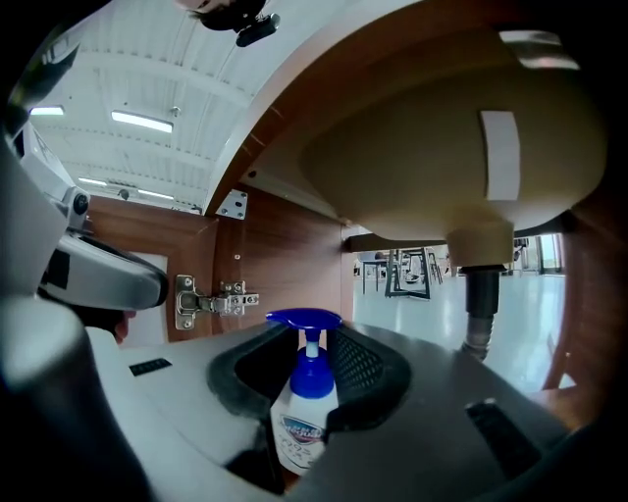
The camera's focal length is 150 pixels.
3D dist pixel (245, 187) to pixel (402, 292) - 69.8 inches
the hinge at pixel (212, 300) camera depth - 5.7 inches
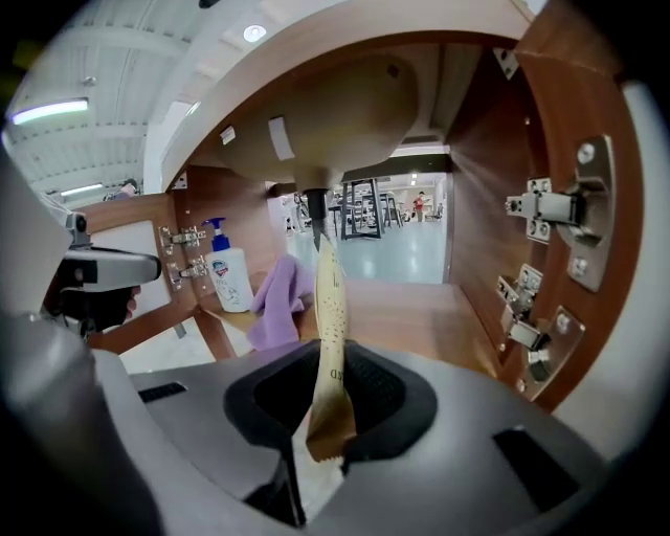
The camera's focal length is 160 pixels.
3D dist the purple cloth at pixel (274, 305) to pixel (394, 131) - 11.6 inches
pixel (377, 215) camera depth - 64.6 inches
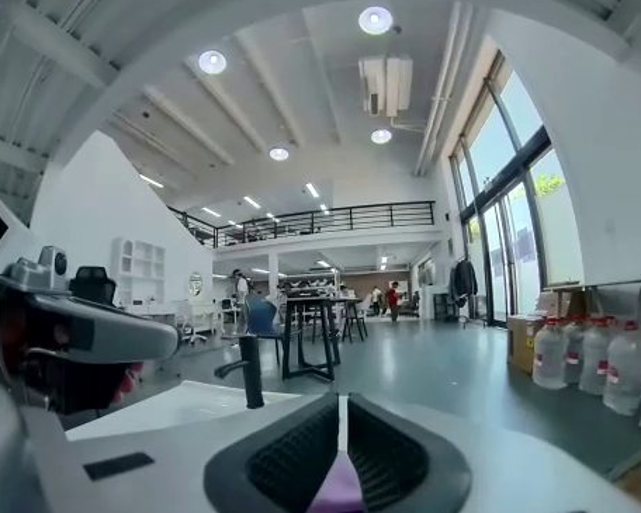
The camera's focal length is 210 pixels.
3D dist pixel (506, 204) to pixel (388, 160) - 172.8 inches
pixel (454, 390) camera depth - 46.4 inches
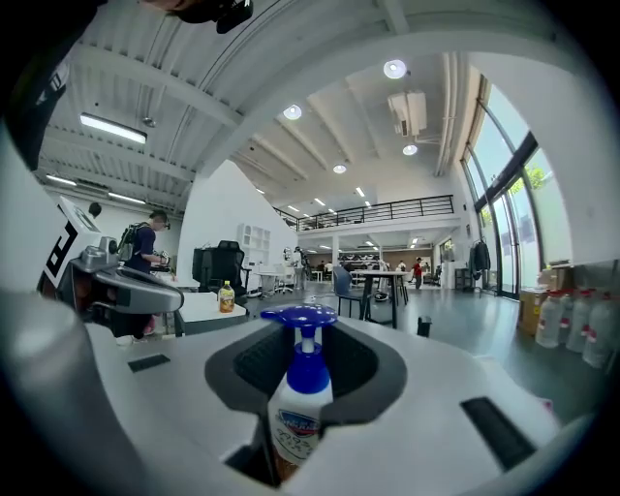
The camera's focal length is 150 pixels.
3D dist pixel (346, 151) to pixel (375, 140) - 53.1 inches
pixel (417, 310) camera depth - 88.1 inches
